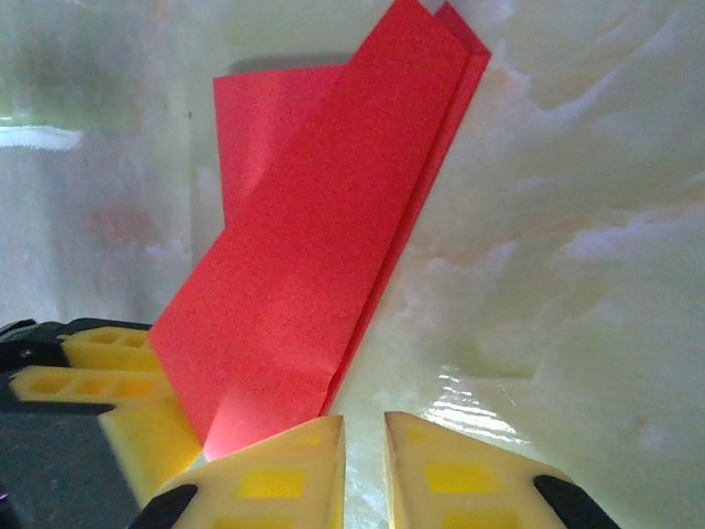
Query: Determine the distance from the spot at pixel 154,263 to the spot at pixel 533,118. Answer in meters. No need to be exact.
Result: 0.17
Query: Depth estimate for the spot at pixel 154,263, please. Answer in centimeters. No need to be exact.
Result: 19
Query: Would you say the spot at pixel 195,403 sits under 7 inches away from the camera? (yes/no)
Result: yes
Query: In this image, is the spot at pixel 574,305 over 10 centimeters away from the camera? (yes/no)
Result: no
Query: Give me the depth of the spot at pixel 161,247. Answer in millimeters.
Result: 184
